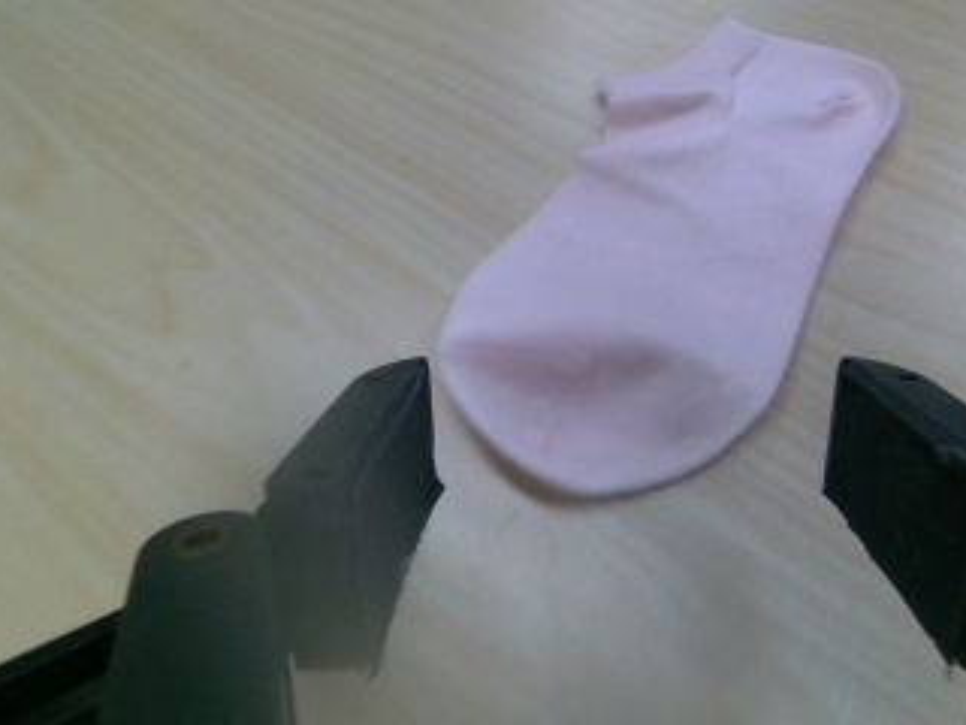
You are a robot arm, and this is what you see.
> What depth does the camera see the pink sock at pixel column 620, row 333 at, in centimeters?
17.7 centimeters.
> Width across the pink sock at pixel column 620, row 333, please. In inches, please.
3.3 inches.
